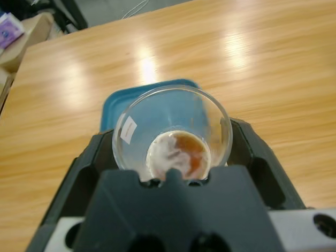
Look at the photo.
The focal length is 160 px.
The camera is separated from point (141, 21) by 39.7 cm.
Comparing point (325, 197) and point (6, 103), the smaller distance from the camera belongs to point (325, 197).
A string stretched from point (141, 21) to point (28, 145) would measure 36.0 cm.
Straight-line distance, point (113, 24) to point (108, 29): 2.1 cm.
